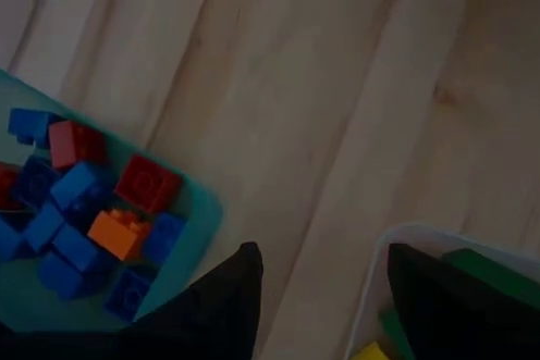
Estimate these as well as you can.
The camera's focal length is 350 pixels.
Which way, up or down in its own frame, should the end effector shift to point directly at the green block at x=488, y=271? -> down
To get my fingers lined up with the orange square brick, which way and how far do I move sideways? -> left by 12.6 cm
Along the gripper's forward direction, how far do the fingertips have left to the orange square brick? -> 11.0 cm
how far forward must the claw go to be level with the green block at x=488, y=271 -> 9.2 cm
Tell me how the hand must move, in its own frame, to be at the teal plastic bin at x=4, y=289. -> left by 23.6 cm, then down by 10.3 cm, then forward by 13.2 cm
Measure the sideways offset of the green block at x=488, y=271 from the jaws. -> right by 10.9 cm
